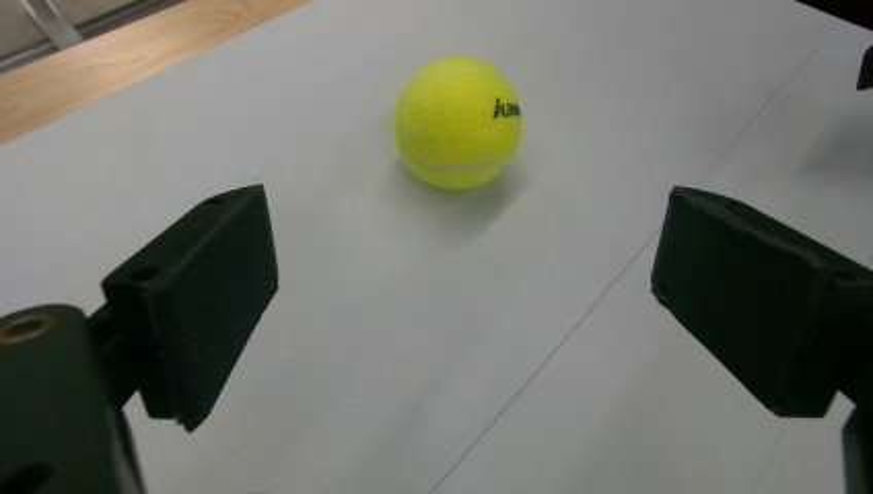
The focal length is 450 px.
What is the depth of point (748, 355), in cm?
7.4
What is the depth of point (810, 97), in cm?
31.4
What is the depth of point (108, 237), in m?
0.224
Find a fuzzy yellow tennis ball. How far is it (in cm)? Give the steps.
Pixel: (460, 110)
Opposite edges: (458, 58), (458, 188)
Size in pixels = 188 - 58 = 130 px
True size ~ 6.1 cm
Depth = focal length * true size / size in pixels = 450 * 6.1 / 130 = 21.1 cm
